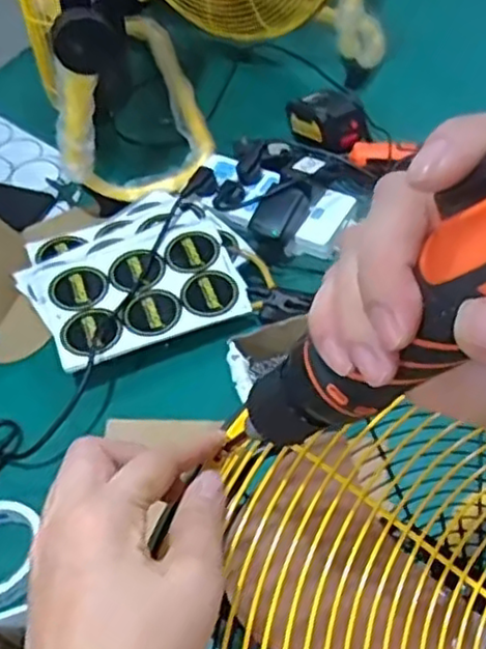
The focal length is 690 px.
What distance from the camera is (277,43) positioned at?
121.5cm

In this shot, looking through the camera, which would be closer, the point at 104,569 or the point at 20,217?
the point at 104,569

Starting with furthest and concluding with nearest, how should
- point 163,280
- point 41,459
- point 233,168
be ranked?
point 233,168 > point 163,280 > point 41,459

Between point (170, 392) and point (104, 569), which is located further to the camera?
point (170, 392)

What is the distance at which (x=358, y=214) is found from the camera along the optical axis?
946mm

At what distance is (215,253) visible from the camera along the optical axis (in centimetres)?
89.4

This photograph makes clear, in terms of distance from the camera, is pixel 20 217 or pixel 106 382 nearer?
pixel 106 382

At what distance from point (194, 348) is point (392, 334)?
0.660 meters

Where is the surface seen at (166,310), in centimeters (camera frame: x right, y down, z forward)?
(-8.3, -1.5, 85.6)

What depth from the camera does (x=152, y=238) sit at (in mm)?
923

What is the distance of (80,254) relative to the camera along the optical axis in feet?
3.015

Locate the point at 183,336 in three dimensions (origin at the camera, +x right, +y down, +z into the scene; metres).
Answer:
(-0.063, 0.016, 0.851)

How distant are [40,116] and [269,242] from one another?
0.497m

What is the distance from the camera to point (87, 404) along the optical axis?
0.820 m

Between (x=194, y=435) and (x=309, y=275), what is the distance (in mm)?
264

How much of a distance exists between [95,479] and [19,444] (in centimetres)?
54.6

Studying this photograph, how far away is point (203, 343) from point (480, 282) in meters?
0.679

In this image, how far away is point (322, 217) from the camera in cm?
92.6

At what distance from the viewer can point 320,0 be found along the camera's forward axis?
3.684 ft

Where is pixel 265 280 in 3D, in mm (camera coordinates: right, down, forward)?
(35, -55, 891)

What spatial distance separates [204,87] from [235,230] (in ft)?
1.652

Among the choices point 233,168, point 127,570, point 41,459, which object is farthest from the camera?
point 233,168

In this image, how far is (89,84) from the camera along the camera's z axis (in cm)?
87.0
